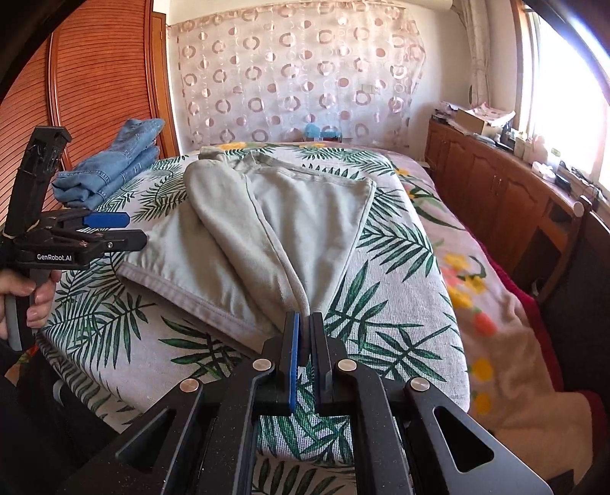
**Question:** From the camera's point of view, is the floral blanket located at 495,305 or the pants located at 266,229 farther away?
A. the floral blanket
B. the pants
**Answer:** A

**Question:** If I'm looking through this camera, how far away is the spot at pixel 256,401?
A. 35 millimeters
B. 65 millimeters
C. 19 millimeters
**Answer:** B

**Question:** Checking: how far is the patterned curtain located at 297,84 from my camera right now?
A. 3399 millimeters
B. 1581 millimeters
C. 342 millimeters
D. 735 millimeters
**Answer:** B

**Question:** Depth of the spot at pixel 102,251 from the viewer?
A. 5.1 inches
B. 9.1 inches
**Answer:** A

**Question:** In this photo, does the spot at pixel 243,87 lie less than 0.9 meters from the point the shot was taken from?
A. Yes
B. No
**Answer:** B

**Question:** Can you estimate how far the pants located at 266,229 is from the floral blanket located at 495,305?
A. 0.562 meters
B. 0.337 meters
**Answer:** A

